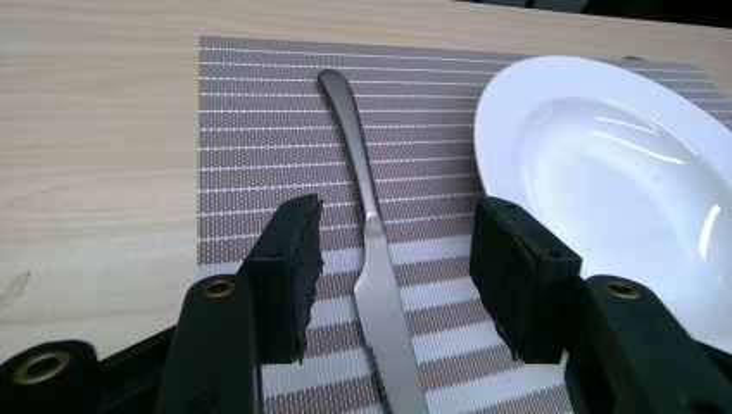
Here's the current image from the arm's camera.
Measured point to point, pixel (90,211) and the knife at (372,233) are 0.13 m apart.
The camera sees pixel (451,47) at a depth of 0.29 m.
Going straight from pixel (387,371) to the plate at (606,173) covers 0.19 m.
Looking through the camera, pixel (392,100) is about 0.24 m away.
A string stretched from pixel (283,106) to pixel (451,47) would measure 0.15 m.
The Euclidean distance from pixel (484,390) to pixel (392,100) measures 0.17 m.
Comparing the knife at (372,233) with pixel (283,106), the object at greater depth is pixel (283,106).
Pixel (484,390) is at a depth of 0.16 m.
